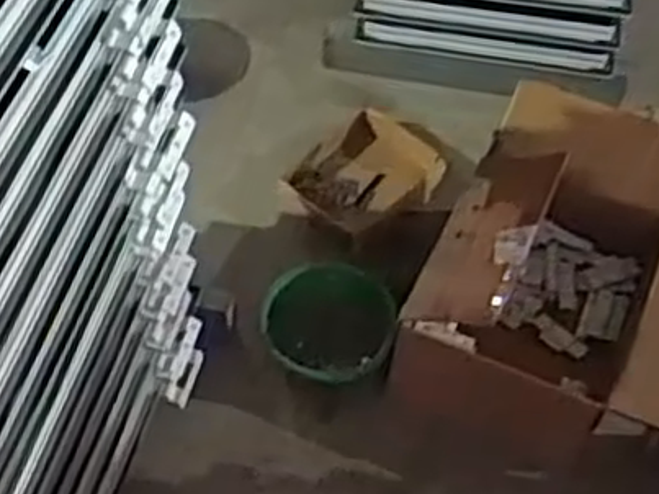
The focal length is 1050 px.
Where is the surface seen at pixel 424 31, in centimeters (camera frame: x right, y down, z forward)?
(18.5, -42.0, 206.3)

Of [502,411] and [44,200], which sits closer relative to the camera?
[44,200]

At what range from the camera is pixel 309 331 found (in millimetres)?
1695

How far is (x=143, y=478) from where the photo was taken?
1582mm

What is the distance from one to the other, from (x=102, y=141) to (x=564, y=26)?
1184 millimetres

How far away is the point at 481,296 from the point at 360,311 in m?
0.21

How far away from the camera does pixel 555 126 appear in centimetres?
180.9

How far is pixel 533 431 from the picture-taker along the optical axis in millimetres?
1679

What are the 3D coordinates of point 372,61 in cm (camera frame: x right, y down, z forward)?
(8.5, -37.4, 212.2)

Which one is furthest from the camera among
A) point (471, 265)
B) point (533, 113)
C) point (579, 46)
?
point (579, 46)

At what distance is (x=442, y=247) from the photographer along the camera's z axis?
5.525 feet

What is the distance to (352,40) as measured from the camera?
82.00 inches

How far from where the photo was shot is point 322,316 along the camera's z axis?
1.71m

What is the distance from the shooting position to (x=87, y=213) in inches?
46.55

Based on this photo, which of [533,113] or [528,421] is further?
[533,113]

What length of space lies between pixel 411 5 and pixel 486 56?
0.19 meters

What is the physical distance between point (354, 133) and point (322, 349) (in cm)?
50.7

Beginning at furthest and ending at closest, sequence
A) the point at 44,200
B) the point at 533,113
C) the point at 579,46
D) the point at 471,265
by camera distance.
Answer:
the point at 579,46, the point at 533,113, the point at 471,265, the point at 44,200

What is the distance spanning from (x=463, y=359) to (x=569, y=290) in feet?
0.90

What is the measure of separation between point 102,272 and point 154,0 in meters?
0.37

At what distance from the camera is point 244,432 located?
163.9cm

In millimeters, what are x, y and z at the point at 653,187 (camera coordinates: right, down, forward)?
(548, -101, 1818)

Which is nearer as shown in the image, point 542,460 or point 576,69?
point 542,460
